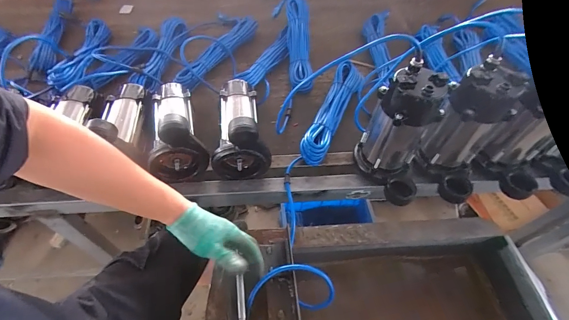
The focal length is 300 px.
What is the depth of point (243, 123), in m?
0.612
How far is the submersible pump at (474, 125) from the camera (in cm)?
56.6
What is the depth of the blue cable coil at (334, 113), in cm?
75.4
